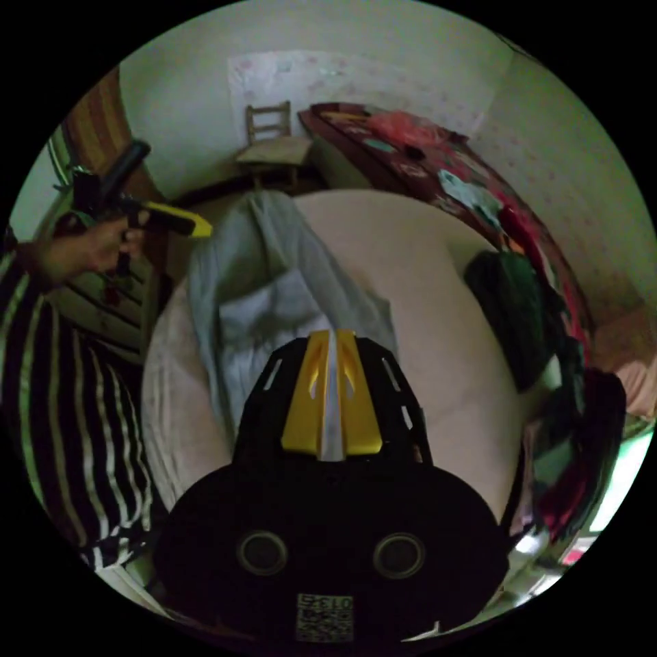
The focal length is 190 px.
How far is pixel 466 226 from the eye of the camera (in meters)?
0.524

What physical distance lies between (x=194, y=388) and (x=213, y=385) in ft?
0.180

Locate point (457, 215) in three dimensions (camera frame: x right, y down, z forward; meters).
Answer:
(0.594, -0.564, 0.687)

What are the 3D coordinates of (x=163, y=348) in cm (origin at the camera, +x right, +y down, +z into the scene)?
(-36.1, 2.9, 32.0)

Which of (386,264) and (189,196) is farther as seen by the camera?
(189,196)

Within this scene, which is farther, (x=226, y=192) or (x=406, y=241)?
(x=226, y=192)

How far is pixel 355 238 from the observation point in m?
0.441

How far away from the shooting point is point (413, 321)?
0.400 m

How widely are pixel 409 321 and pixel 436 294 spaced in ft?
0.370

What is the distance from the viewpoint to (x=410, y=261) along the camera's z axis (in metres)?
0.441

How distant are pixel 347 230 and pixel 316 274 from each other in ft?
0.573

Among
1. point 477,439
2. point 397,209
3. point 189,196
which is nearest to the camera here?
point 477,439

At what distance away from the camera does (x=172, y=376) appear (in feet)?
1.012

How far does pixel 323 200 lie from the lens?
470 mm

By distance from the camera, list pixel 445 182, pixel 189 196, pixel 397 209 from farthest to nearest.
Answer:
pixel 189 196, pixel 445 182, pixel 397 209

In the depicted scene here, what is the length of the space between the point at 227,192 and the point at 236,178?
173 mm

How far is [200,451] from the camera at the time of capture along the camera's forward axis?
278 mm

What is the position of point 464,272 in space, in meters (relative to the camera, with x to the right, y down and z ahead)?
(0.379, -0.180, 0.455)

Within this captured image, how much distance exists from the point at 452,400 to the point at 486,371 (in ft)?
0.451

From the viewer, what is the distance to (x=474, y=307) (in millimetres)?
430

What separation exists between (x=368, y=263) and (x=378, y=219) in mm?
168

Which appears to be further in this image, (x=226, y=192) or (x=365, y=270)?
(x=226, y=192)

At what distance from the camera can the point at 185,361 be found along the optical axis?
0.320 metres
